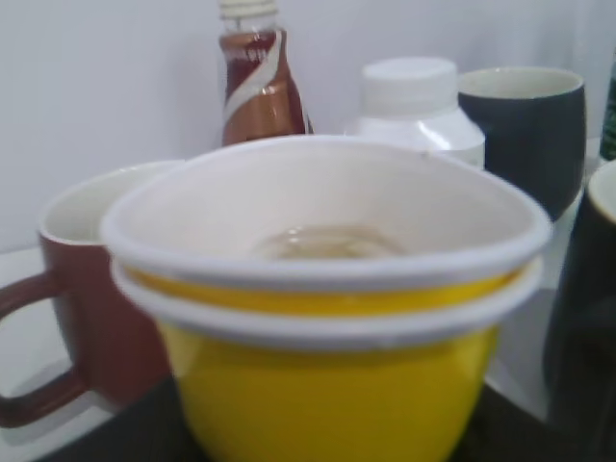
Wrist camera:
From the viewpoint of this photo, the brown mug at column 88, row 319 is 17.7 centimeters away.
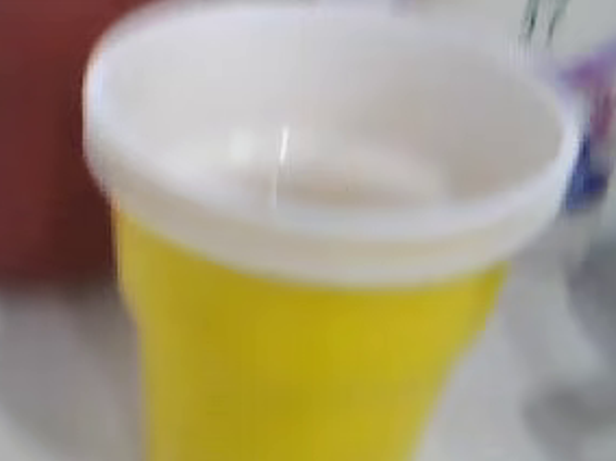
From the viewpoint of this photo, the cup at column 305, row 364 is 14.6 centimeters away.
